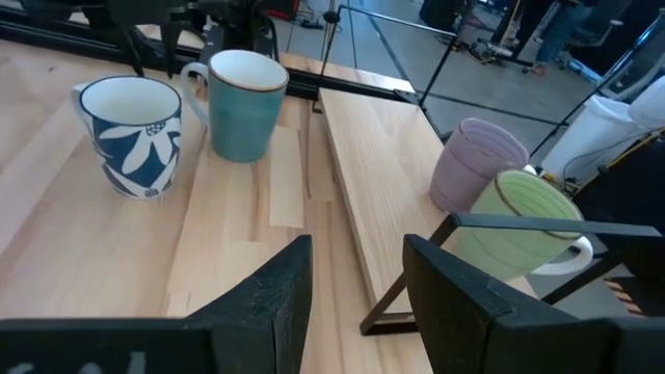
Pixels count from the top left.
### Split the photo with one vertical cut so the white patterned mug seen at (128, 107) and the green mug seen at (511, 254) land in different parts: is the green mug seen at (511, 254) in the left or right part?
right

### If the robot clears objects from right to left in the image, which does it pick first, the green mug seen at (511, 254) or the white patterned mug seen at (128, 107)?
the green mug

### When handing tools across in bottom-to-top image order, which of the lilac mug seen at (483, 151) or the teal mug seen at (245, 77) passes over first?
the lilac mug

### Suppose a detector swapped the horizontal pixel positions of the lilac mug seen at (483, 151) and the teal mug seen at (245, 77), with x growing rightward. Would the x-value it gives the lilac mug seen at (483, 151) be too large or too small?
too small

### Tearing strips off a print of this image starting at its top, which of the white patterned mug seen at (128, 107) or the green mug seen at (511, 254) is torn away first?
the white patterned mug

